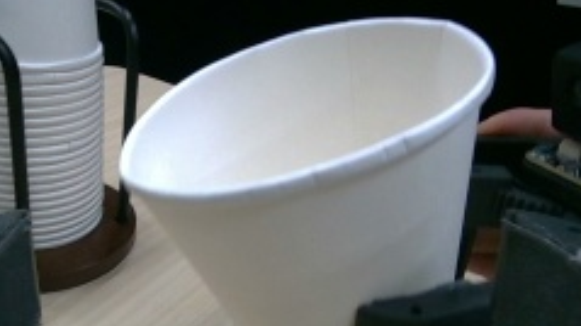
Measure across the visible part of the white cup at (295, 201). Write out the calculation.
Real size ≈ 7.8 cm
Endpoints: (122, 166), (458, 234)
Size in pixels = sqrt((458 - 122)^2 + (234 - 166)^2) = 343 px
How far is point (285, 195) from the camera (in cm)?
9.5
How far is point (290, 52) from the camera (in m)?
0.147
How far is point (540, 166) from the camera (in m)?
0.170
